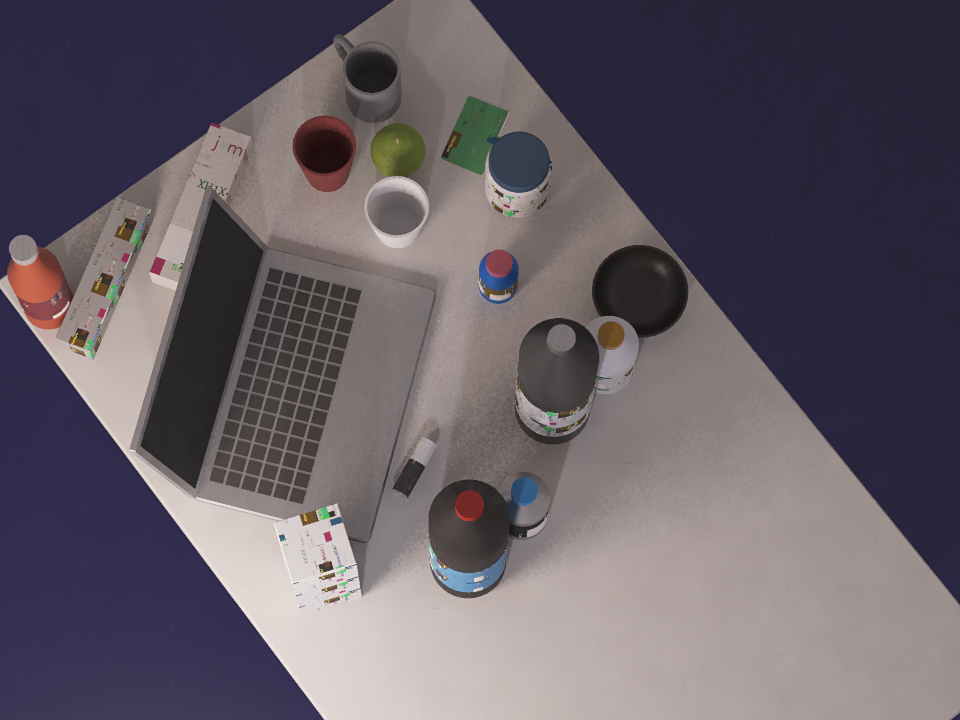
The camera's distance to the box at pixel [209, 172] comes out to 3.6 m.
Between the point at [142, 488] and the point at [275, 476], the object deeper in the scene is the point at [142, 488].
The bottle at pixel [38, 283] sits 3.4 m from the camera.
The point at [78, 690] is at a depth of 4.4 m.
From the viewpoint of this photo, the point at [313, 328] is 3.6 m away.
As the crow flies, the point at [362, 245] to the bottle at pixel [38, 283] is 0.4 m.
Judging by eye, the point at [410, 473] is 3.5 m from the camera.
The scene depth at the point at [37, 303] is 3.5 m.
